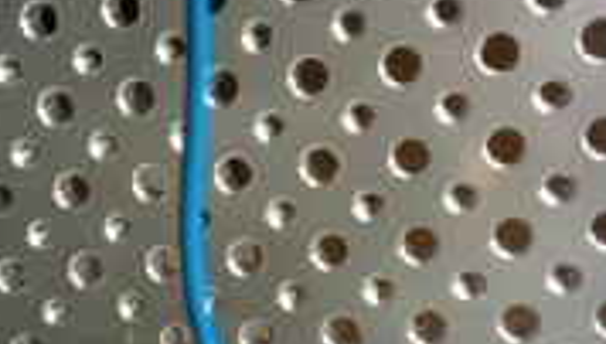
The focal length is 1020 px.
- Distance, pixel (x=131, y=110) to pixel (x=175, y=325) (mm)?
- They're about 53 millimetres apart.
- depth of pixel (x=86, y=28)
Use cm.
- Estimated at 23.2 centimetres.
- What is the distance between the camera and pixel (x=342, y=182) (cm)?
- 23.0 centimetres.
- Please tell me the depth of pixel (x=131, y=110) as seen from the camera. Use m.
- The camera is 0.236 metres from pixel (x=131, y=110).
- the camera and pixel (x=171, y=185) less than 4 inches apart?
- No
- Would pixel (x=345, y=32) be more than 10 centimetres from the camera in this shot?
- Yes
